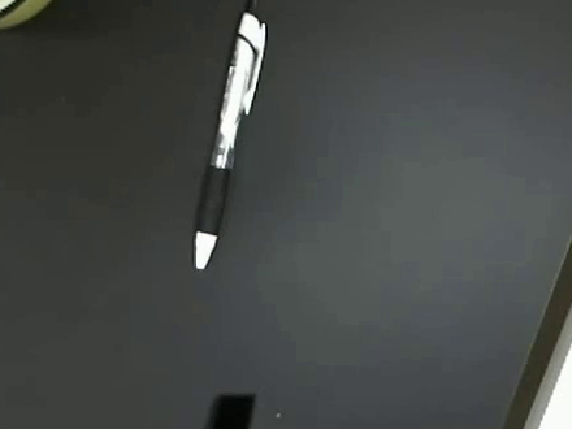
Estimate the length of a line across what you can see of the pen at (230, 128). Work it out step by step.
Actual size ≈ 13.1 cm
Opposite edges: (198, 267), (256, 17)
Size in the image = sqrt((256 - 198)^2 + (267 - 17)^2) = 257 px
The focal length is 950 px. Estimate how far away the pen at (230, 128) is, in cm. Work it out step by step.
Depth = focal length * actual size / size in the image = 950 * 13.1 / 257 = 48.4 cm
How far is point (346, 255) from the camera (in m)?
0.52
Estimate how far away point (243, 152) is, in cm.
49.8
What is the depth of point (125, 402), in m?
0.52
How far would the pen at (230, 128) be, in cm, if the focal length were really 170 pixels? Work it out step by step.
Depth = focal length * actual size / size in the image = 170 * 13.1 / 257 = 8.7 cm
